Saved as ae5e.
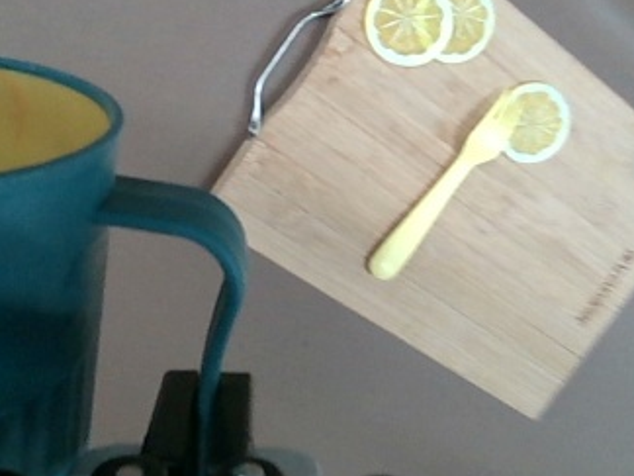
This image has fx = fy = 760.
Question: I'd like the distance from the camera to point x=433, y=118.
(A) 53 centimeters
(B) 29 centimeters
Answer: A

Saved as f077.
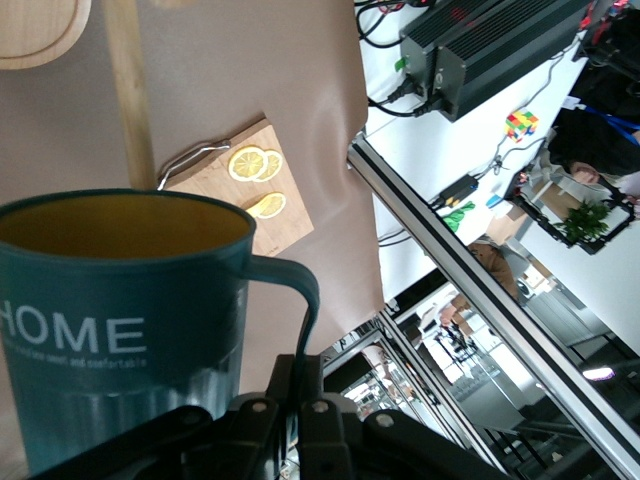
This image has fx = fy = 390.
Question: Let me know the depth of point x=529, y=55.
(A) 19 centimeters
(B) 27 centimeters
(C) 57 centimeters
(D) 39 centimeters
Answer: C

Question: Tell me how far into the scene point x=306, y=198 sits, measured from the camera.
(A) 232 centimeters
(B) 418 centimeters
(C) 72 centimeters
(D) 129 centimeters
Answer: C

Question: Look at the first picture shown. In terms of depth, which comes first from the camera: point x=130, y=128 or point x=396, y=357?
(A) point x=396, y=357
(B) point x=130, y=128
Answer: B

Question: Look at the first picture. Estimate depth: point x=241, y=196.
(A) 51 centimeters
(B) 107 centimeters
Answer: A

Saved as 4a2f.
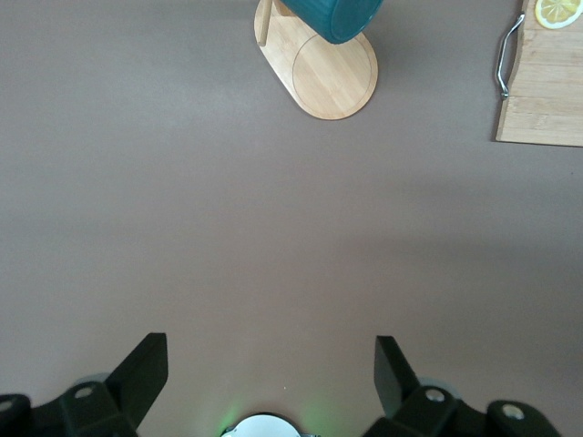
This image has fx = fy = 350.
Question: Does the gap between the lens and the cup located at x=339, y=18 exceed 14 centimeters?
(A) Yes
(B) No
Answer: A

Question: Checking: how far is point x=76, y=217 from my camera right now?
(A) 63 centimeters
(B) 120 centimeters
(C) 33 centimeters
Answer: A

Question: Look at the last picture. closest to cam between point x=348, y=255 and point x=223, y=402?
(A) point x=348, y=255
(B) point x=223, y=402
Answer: A

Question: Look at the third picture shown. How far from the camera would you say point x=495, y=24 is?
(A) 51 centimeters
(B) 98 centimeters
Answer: A

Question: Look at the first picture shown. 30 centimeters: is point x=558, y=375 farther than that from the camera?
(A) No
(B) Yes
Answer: B

